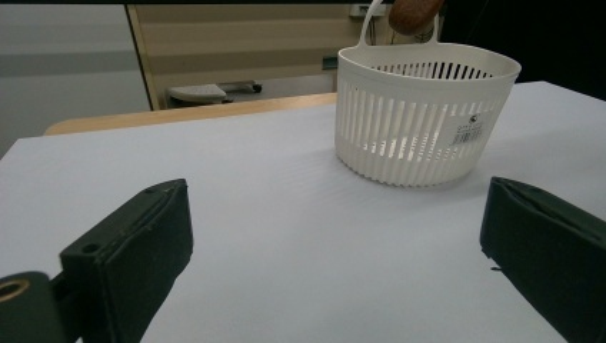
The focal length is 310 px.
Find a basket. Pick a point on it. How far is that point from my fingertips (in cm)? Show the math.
Where the fingertips would meet: pixel (329, 192), depth ≈ 11.4 cm
Basket: pixel (423, 92), depth ≈ 22.5 cm
Forward = object depth - fingertip depth = 22.5 - 11.4 = 11.1 cm
Right of the fingertips ≈ 7.8 cm
Down from the fingertips ≈ -6.5 cm
Straight-line distance = √(forward² + right² + down²) = √(11.1² + 7.8² + (-6.5)²) = 15.0 cm
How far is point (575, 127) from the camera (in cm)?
40.4
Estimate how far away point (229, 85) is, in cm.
220.9
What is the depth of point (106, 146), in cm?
32.6
